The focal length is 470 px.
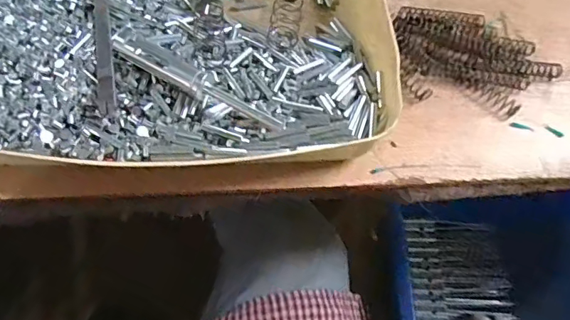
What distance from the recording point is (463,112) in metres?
0.390

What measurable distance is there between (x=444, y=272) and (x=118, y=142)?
0.459 metres

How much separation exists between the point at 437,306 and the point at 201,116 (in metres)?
0.417

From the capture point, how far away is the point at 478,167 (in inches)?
14.58

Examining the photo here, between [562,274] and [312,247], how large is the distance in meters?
0.387

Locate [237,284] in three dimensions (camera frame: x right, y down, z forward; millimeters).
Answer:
(-48, 119, 466)

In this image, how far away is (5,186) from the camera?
0.306 m

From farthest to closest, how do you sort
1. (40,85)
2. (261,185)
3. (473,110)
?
(473,110)
(261,185)
(40,85)

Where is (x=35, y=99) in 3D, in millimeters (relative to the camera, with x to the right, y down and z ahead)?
(-163, -39, 288)

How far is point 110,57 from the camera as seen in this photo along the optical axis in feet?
1.017

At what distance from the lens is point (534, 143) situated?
387 millimetres

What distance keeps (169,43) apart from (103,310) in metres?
0.667

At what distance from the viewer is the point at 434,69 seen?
399 millimetres

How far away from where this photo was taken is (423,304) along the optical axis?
59.6 cm

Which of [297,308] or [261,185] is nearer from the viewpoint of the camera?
[261,185]

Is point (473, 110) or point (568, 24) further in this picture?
point (568, 24)

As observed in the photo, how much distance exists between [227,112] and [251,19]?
0.416 ft

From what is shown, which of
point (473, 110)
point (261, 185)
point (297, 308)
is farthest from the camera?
point (297, 308)

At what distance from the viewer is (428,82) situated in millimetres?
393

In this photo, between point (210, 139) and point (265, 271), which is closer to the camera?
point (210, 139)

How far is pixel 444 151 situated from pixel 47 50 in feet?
0.978

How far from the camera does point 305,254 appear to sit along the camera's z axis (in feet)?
1.600

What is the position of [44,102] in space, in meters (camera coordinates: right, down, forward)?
(-0.156, -0.037, 0.288)
